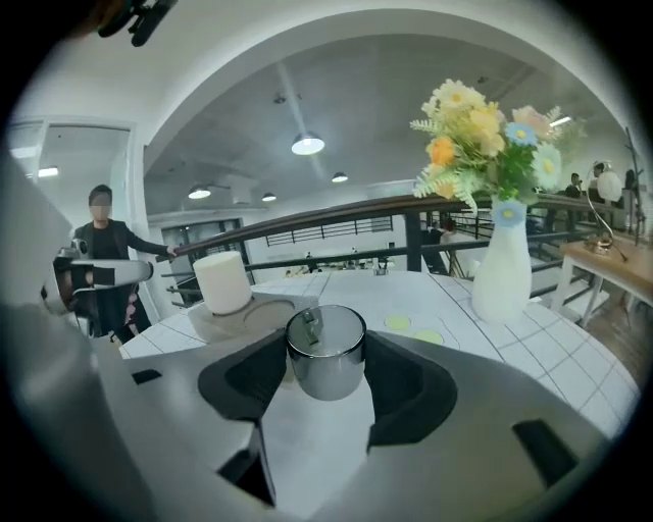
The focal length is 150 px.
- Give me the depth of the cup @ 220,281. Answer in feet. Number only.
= 0.7
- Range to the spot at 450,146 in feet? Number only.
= 0.4
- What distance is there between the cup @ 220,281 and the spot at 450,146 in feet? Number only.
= 1.2
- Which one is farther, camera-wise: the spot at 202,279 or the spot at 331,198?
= spot at 331,198
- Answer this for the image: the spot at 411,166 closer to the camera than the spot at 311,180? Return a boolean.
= True
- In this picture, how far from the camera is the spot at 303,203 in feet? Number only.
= 18.7
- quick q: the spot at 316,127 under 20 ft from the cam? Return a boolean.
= True
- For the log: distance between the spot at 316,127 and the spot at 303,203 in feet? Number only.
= 9.6
